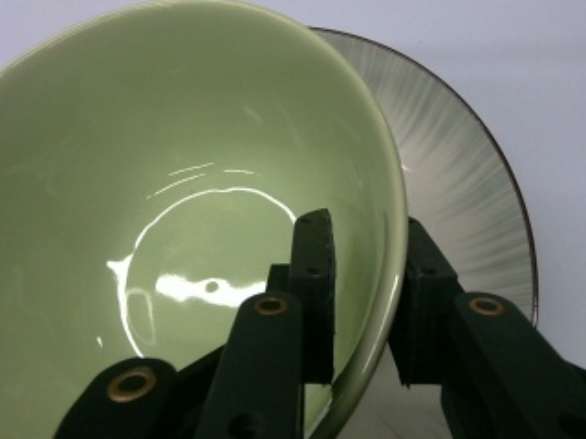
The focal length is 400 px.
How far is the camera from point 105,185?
12.5 cm

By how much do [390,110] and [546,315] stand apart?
0.275 ft

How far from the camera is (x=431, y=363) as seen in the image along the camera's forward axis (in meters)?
0.070

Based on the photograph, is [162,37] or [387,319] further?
[162,37]

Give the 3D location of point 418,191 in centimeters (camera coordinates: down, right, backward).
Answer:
(-1.0, 4.3, -13.2)

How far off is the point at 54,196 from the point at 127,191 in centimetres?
2.0

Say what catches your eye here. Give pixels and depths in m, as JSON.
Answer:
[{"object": "striped plate", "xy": [471, 183], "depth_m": 0.118}]

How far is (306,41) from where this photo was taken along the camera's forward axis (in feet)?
0.266

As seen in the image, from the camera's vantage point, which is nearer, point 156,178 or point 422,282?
point 422,282

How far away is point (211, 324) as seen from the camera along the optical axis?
0.120m

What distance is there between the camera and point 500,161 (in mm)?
110

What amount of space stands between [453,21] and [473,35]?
1.2cm

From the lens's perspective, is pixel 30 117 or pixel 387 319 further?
pixel 30 117

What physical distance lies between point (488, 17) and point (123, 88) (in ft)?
0.495

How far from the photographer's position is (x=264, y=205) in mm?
132

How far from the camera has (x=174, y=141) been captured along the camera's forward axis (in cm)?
12.6

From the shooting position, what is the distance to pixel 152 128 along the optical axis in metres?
0.121

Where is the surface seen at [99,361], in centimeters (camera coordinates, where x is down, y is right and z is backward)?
(4.1, -5.5, -11.7)
